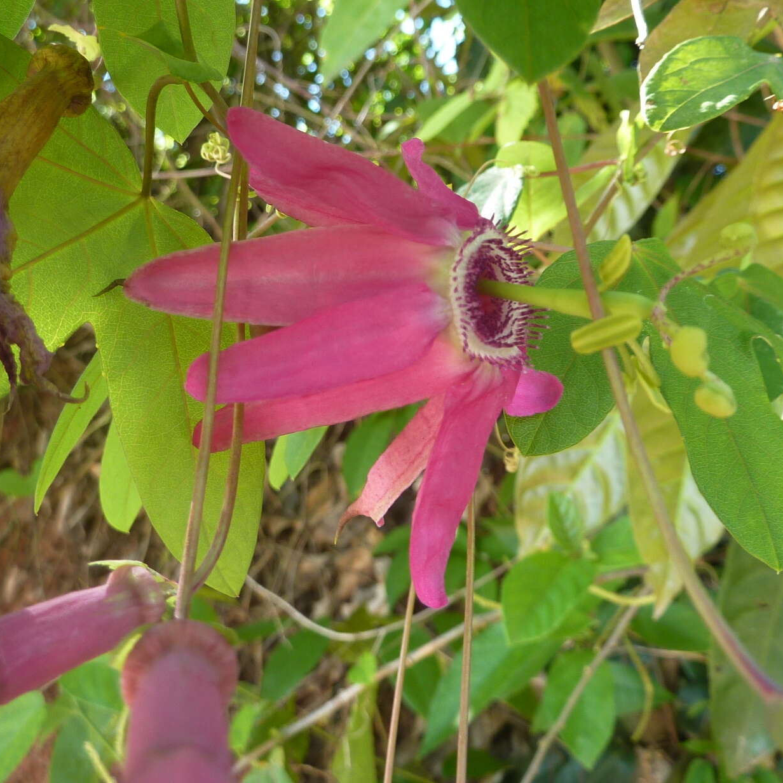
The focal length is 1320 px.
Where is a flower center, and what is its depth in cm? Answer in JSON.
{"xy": [486, 311], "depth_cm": 23.1}
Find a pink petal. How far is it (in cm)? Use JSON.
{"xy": [283, 273], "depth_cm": 21.1}
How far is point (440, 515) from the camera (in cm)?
22.6
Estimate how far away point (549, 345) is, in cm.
26.3
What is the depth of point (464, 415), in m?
0.23
